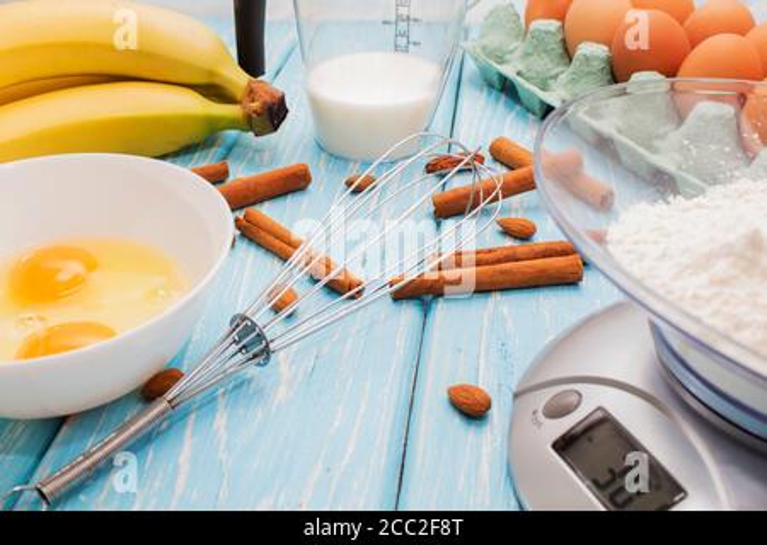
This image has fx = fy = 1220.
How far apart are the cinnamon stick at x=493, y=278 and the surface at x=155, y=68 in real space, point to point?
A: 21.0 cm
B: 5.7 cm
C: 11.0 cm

A

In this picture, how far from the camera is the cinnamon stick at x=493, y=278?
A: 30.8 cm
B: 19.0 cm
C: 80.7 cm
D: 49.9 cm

D

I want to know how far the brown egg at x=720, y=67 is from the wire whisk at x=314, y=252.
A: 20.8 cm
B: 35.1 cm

A

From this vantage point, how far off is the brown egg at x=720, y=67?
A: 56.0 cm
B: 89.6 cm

A

